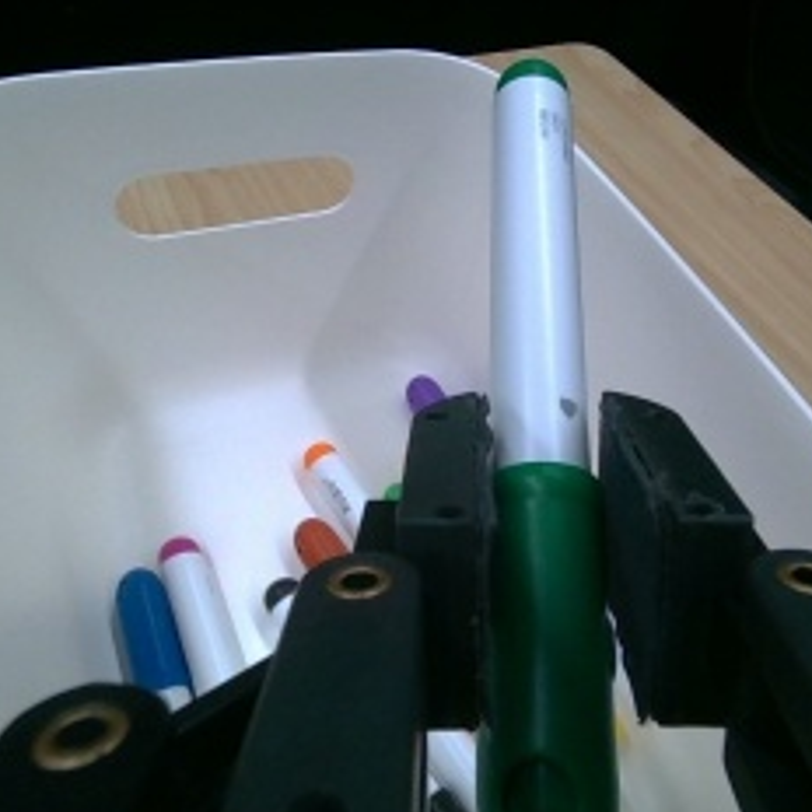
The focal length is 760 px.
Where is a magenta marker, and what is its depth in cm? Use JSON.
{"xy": [204, 617], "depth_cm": 25.2}
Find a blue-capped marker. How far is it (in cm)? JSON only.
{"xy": [152, 652], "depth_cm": 24.3}
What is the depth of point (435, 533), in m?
0.070
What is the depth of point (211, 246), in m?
0.276
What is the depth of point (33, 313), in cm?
24.9
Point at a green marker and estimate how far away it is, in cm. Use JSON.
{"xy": [547, 764], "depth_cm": 7.8}
